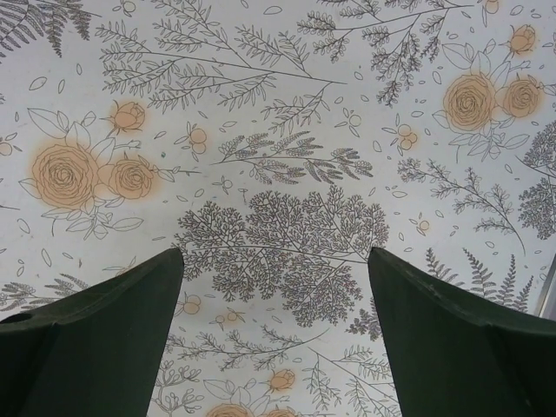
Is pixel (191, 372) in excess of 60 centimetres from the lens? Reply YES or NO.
NO
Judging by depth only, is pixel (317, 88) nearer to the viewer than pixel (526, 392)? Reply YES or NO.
NO
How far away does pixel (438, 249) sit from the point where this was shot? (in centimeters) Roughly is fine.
26 centimetres
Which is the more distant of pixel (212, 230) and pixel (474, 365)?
pixel (212, 230)
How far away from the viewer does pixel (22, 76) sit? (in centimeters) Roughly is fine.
21 centimetres
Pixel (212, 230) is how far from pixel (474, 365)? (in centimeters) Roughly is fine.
19 centimetres
